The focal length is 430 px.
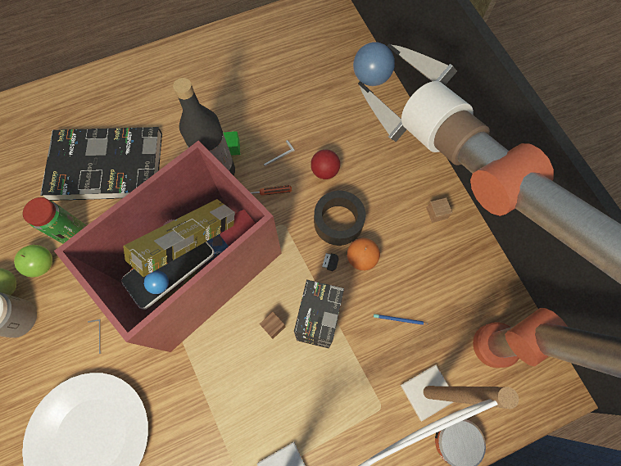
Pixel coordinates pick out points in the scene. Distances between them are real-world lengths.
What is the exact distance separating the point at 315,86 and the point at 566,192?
724mm

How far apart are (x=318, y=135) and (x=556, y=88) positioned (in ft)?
4.96

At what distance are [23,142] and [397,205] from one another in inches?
34.97

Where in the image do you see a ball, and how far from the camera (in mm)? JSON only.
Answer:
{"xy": [325, 164], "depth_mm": 935}

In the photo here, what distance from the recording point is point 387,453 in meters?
0.55

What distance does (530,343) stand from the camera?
26.23 inches

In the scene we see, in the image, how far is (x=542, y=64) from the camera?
2.02 metres

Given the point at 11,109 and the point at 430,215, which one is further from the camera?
the point at 11,109

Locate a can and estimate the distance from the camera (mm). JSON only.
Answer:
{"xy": [461, 445], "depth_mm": 778}

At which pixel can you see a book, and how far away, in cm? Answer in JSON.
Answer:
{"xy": [100, 162], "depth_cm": 97.5}

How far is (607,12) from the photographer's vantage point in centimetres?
211.8

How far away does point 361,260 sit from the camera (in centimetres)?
87.0

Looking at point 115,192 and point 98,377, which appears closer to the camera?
point 98,377

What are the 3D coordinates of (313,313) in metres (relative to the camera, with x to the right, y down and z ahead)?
(0.005, 0.135, 0.724)

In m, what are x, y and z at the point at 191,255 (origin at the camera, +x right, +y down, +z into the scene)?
(-0.213, 0.041, 0.777)

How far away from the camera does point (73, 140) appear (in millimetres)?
994

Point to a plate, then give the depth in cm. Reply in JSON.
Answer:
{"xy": [86, 432], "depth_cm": 81.5}

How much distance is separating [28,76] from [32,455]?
5.993ft

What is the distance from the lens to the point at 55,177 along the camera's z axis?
0.96 m

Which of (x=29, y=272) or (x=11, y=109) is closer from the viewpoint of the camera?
(x=29, y=272)

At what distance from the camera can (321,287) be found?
0.74 metres
